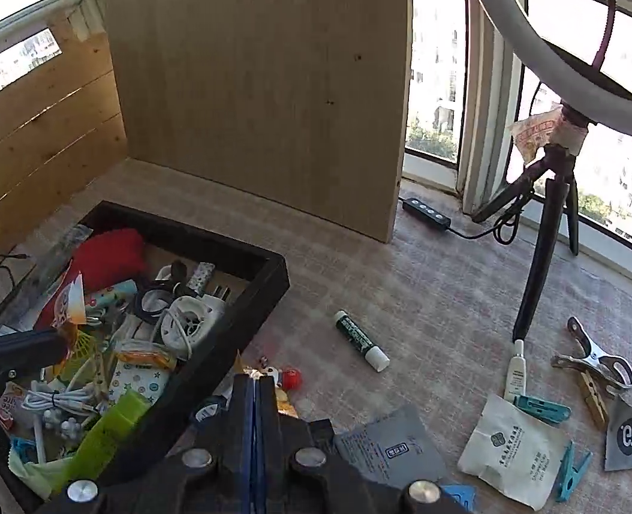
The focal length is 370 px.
The range from the camera to point (x=430, y=499) is 0.061 m.
Looking through the camera, point (x=345, y=364) is about 0.327 m away.
Depth-wise, of point (x=339, y=285) and point (x=235, y=463), the nearer is point (x=235, y=463).
The Euclidean distance from point (x=318, y=359) to point (x=447, y=420) measures 0.133 m.
How much farther point (x=318, y=359) is than point (x=447, y=420) from the camera: 0.052 m.
The distance from the camera to point (x=144, y=271) is 0.394 m.
